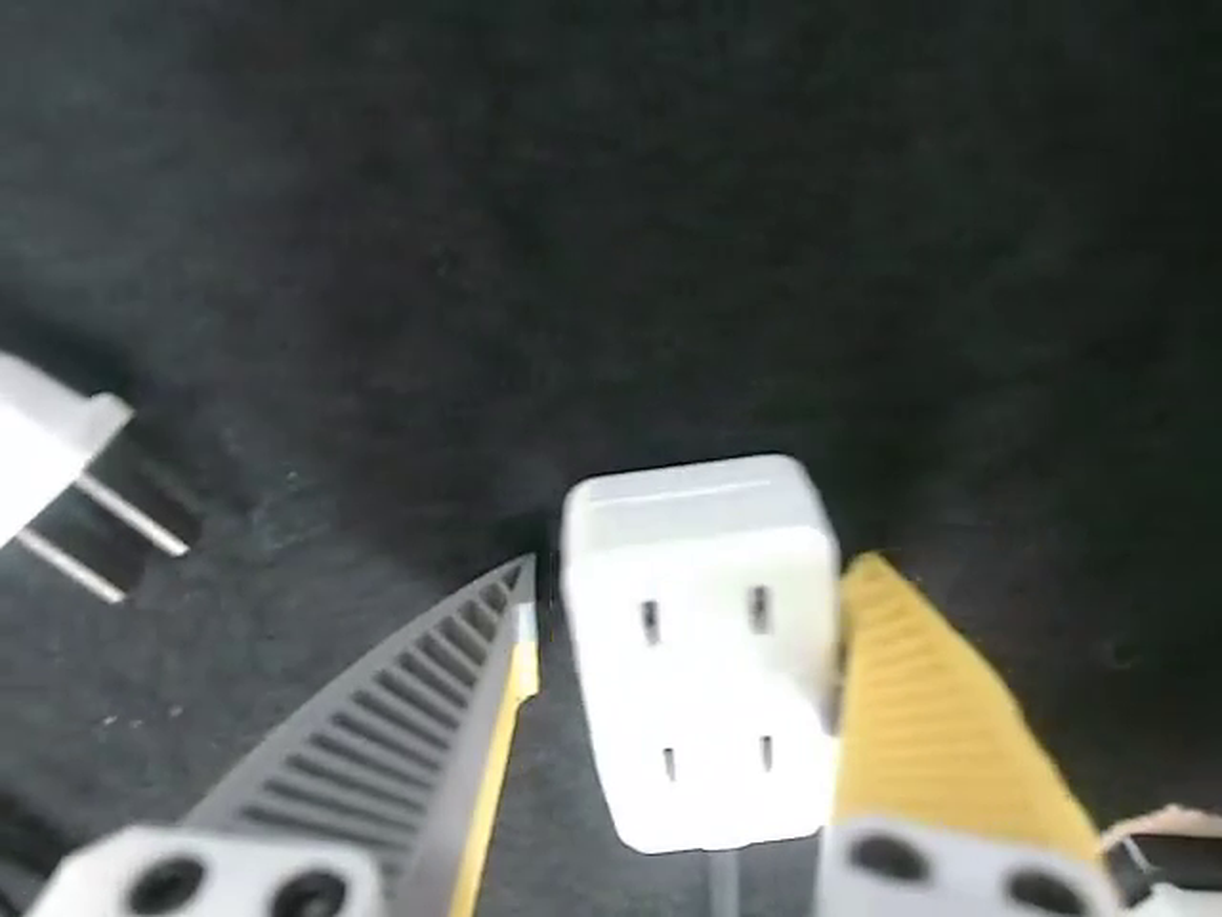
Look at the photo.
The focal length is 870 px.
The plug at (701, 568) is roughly 3.0 centimetres across.
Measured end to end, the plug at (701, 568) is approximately 4.8 centimetres.
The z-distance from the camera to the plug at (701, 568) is 9.3 centimetres.
